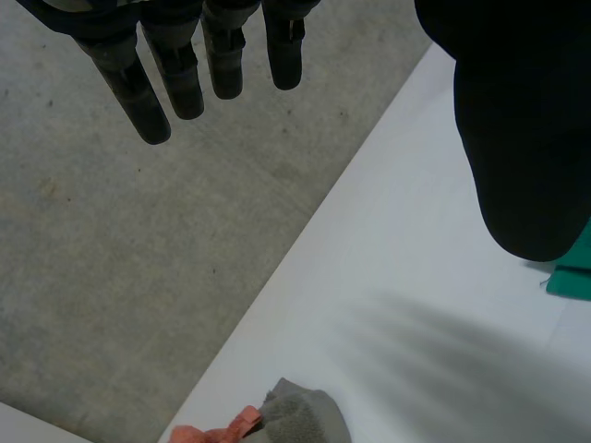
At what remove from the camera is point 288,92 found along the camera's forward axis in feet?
2.404

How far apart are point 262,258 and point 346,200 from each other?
207mm

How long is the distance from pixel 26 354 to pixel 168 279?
25.2 centimetres

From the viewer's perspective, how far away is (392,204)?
502mm

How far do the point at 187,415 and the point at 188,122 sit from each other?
0.525 m

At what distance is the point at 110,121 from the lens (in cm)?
62.4

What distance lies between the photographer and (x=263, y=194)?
724 millimetres

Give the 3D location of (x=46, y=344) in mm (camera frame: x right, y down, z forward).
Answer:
(-421, 203, 605)

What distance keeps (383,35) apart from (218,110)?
0.416m

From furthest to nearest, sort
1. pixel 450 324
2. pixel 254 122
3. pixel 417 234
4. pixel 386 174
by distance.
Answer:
pixel 254 122 > pixel 386 174 > pixel 417 234 > pixel 450 324

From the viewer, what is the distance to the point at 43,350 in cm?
60.4

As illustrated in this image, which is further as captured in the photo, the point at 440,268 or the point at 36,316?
the point at 36,316

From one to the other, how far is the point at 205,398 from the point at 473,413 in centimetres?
49.2

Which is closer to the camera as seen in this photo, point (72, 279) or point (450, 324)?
point (450, 324)

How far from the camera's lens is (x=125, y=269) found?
2.105 feet

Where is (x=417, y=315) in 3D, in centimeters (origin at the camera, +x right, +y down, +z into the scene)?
(11.2, 8.4, 33.3)

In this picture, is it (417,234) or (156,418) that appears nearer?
(417,234)

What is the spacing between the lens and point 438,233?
1.257ft

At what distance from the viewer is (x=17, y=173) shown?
1.906 feet

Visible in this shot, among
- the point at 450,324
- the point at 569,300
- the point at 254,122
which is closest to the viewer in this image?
the point at 569,300

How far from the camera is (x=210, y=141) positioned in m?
0.683

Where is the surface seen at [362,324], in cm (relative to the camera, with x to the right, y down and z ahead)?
(7.1, 10.8, 39.1)

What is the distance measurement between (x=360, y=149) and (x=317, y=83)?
0.164m
